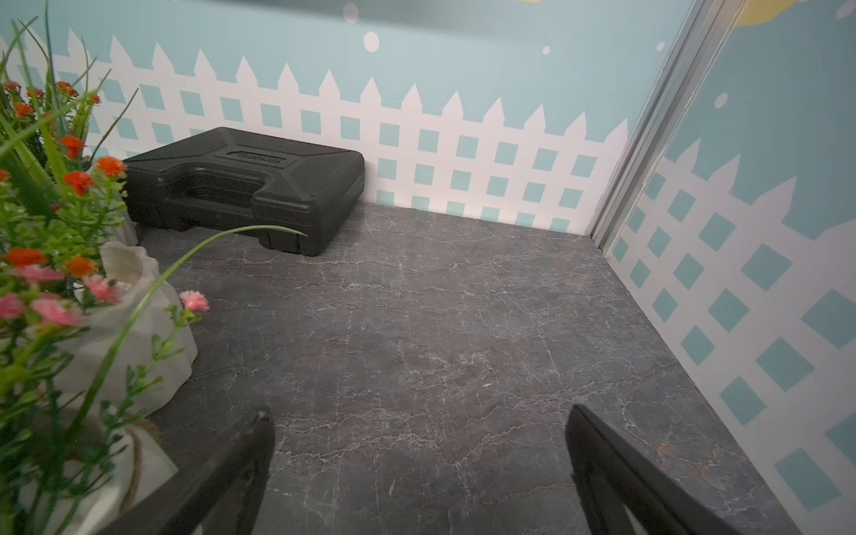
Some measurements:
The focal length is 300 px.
the black case located at x=224, y=179 along-axis offset from the gripper tips (millimeters) = 280
L/R of the black case located at x=224, y=179 w.r.t. gripper = left
EE vertical move in image to aim at the black case located at x=224, y=179 = up
